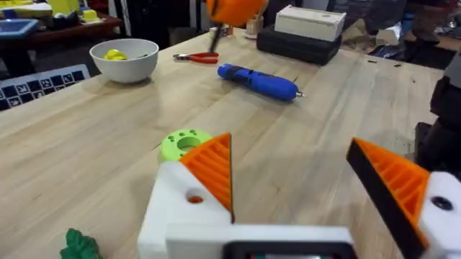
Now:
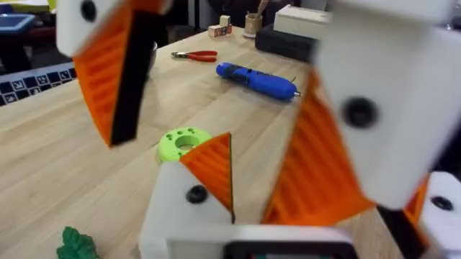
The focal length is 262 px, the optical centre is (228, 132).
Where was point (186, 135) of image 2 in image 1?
[188, 137]
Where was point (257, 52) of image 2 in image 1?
[258, 53]
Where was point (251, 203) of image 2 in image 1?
[252, 204]
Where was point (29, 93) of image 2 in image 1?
[33, 97]
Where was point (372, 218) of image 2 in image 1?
[374, 217]
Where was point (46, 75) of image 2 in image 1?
[49, 79]
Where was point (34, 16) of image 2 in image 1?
[37, 21]
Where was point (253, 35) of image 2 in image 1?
[255, 36]
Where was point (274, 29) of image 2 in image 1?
[275, 29]
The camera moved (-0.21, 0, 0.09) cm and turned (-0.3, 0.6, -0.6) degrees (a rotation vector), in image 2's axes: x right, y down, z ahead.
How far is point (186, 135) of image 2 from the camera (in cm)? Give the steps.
In image 1: (188, 137)
Lens distortion: small
Without the rotation = (188, 137) rotated by (0.3, -0.6, 0.6) degrees = (185, 135)
Disparity in x = 185 - 186 = -1 px, too small to triangulate
Estimated depth ~ 43.3 cm
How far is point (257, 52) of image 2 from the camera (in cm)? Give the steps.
In image 1: (258, 53)
Lens distortion: small
Without the rotation = (258, 53) rotated by (0.3, -0.6, 0.6) degrees = (256, 52)
Disparity in x = 256 - 257 = -1 px, too small to triangulate
Estimated depth ~ 83.4 cm
